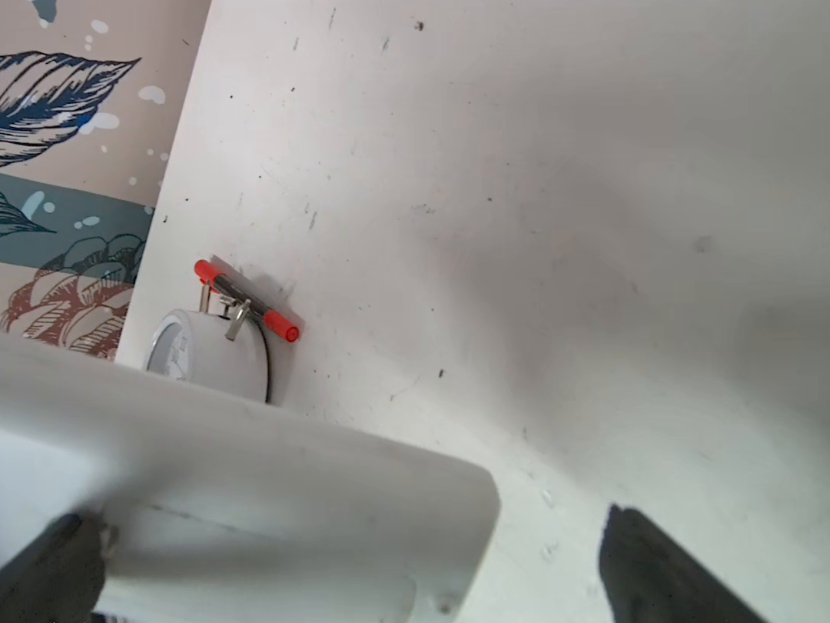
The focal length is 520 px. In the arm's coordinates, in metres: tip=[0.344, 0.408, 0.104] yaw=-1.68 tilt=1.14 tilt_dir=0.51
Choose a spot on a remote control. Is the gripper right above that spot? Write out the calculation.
Remote control: pixel (296, 528)
Going straight down, the gripper lands at: (346, 535)
Offset right in the image ≈ 0.000 m
Offset up in the image ≈ 0.002 m
Image right, in the arm's axes = (cos(yaw), sin(yaw)) = (cos(-1.68), sin(-1.68)) = (-0.109, -0.994)
Image up, in the arm's axes = (-sin(yaw), cos(yaw)) = (0.994, -0.109)
Move = offset right × image right + offset up × image up = 0.000 × (-0.109, -0.994) + 0.002 × (0.994, -0.109) = (0.002, 0.000) m
Goal = tip + move = (0.344, 0.408) + (0.002, 0.000) = (0.346, 0.408) m
Length of the move = √(0.002² + 0.000²) = 0.002 m
Lined up (within 0.02 m)? 0.002 < 0.02, so yes
